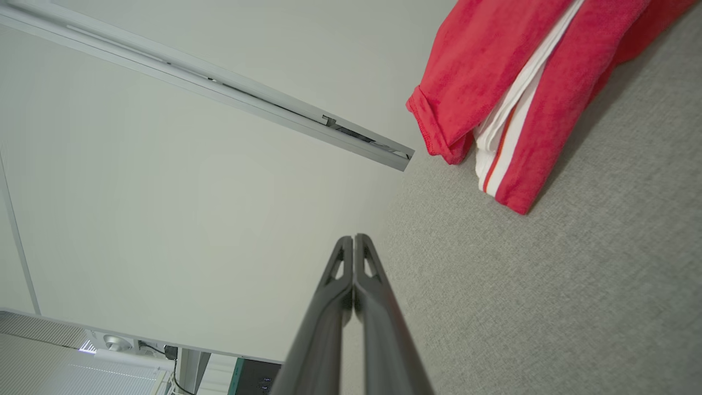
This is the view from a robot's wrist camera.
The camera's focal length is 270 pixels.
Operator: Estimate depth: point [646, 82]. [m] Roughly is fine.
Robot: 0.15m
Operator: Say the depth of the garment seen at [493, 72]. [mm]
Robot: 192mm
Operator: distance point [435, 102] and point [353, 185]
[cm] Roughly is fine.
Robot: 51cm
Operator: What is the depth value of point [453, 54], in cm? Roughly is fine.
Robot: 22cm
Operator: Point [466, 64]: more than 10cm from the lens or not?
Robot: Yes
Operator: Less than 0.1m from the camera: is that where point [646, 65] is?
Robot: No
